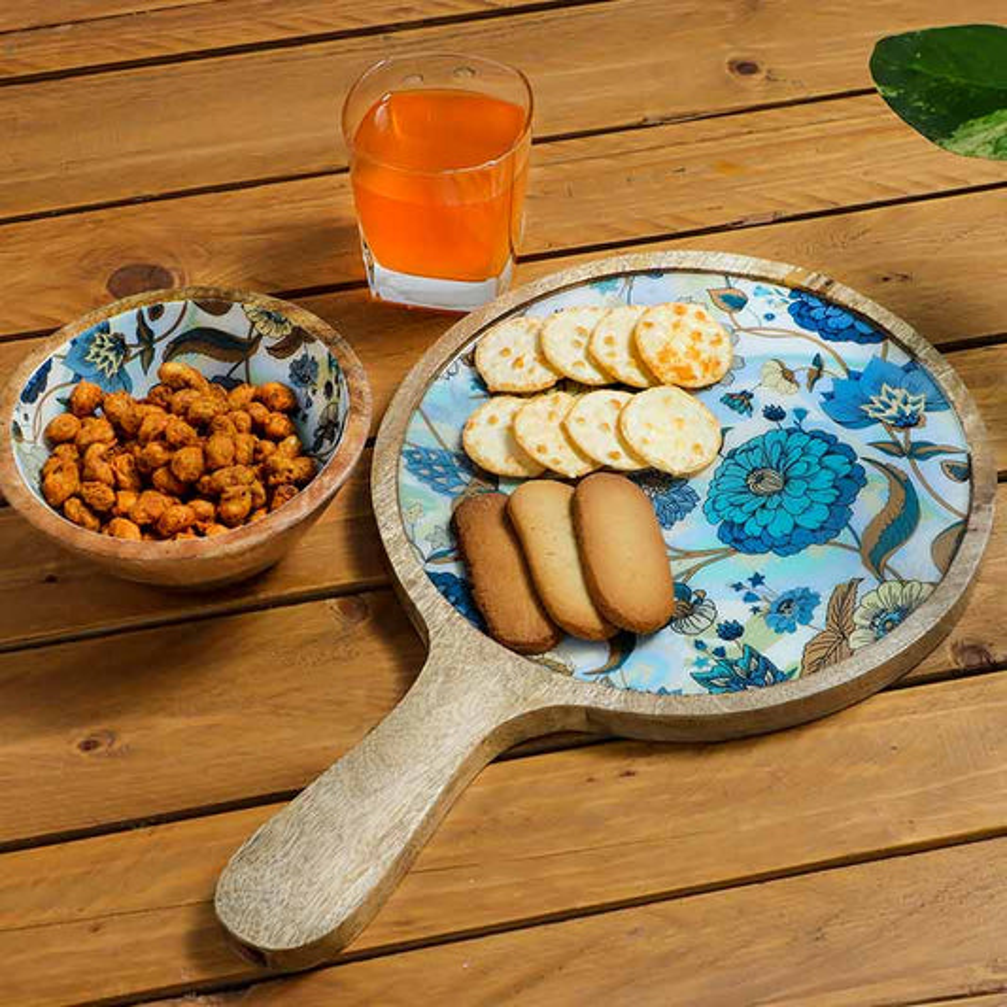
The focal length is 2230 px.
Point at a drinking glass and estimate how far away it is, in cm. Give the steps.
Location: (439, 176)
Opposite edges: (439, 53), (439, 307)
Span in the image = 307 - 53 = 254 px
Actual span ~ 11.8 cm
Depth = focal length * actual span / span in the image = 2230 * 11.8 / 254 = 103.6 cm
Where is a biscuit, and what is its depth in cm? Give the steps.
Location: (556, 556)
Opposite edges: (528, 482), (586, 639)
Span in the image = sqrt((586 - 528)**2 + (639 - 482)**2) = 167 px
Actual span ~ 7.0 cm
Depth = focal length * actual span / span in the image = 2230 * 7.0 / 167 = 93.5 cm
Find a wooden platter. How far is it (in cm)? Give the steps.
Location: (733, 654)
Opposite edges: (218, 892), (943, 365)
Span in the image = sqrt((943 - 218)**2 + (892 - 365)**2) = 896 px
Actual span ~ 37.6 cm
Depth = focal length * actual span / span in the image = 2230 * 37.6 / 896 = 93.6 cm
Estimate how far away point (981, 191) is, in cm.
110.3
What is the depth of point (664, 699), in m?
0.897
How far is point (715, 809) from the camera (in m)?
0.891
